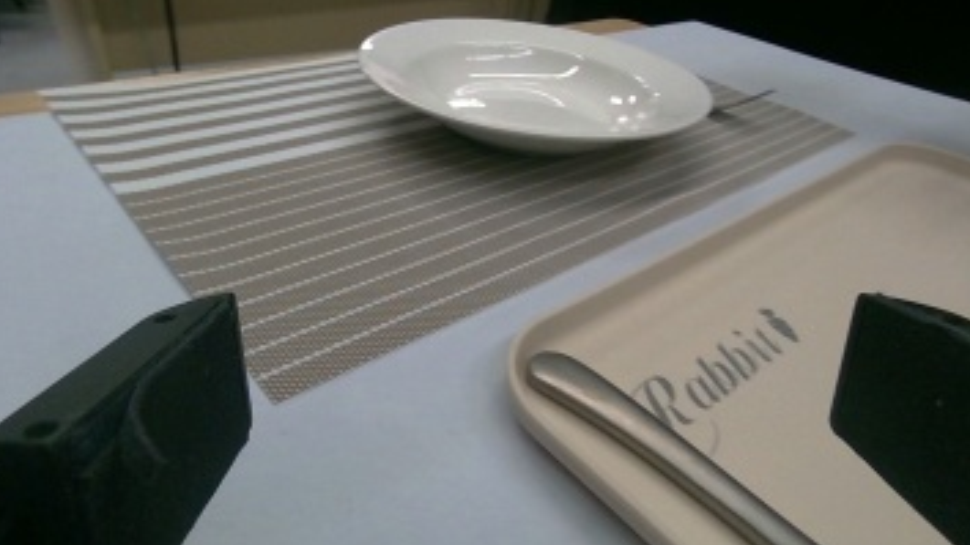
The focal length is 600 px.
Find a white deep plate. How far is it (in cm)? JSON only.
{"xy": [538, 89], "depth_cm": 41.7}
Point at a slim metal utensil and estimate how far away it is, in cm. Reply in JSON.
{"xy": [563, 379], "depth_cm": 19.1}
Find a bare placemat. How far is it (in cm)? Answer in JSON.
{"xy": [313, 201], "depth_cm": 27.9}
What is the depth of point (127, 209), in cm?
25.7
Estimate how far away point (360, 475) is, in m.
0.166
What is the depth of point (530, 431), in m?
0.174
